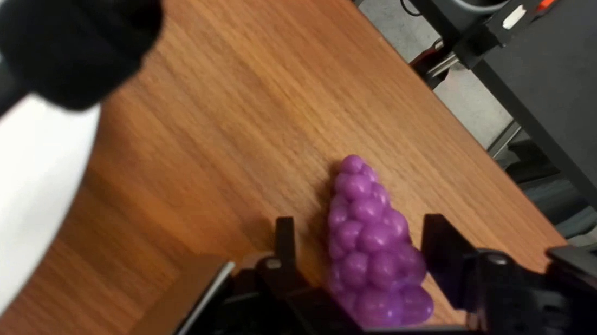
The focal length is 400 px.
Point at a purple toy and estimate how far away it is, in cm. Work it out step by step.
Pixel: (378, 262)
Edges: (328, 250), (409, 234)
Apparent size = sqrt((409 - 328)**2 + (250 - 234)**2) = 83 px
Real size ~ 3.3 cm
Depth = focal length * real size / apparent size = 400 * 3.3 / 83 = 15.9 cm
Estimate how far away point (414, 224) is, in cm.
19.5
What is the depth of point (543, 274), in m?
0.123
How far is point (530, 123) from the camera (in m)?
0.277
